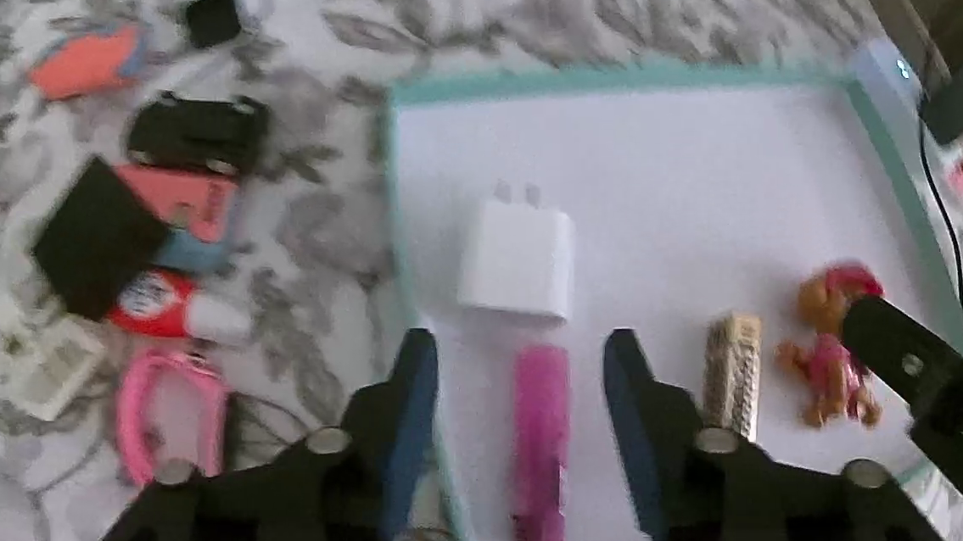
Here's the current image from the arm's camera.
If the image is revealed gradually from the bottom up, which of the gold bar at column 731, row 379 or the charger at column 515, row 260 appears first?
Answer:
the gold bar
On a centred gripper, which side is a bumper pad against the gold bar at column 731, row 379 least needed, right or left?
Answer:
left
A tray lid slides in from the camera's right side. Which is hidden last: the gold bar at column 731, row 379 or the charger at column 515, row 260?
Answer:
the charger
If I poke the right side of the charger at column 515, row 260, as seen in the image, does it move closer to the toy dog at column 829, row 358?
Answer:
no
